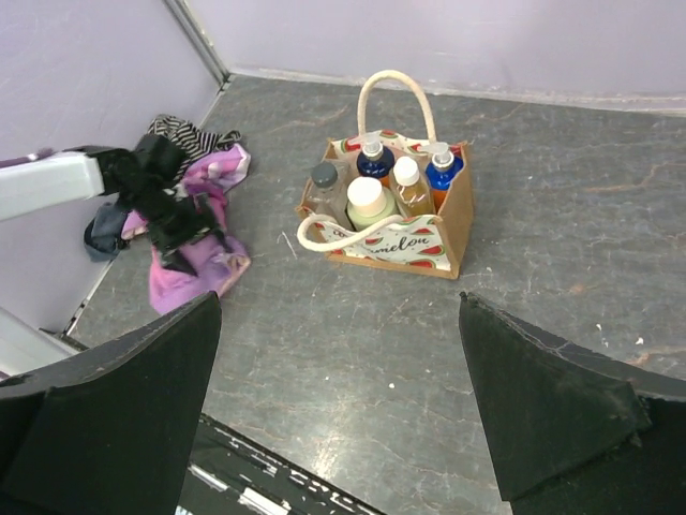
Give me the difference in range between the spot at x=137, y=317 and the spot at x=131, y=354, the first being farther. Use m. 0.691
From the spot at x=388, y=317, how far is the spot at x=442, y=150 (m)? 0.258
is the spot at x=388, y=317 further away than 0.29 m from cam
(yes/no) yes
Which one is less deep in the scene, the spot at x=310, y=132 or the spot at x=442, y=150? spot at x=442, y=150
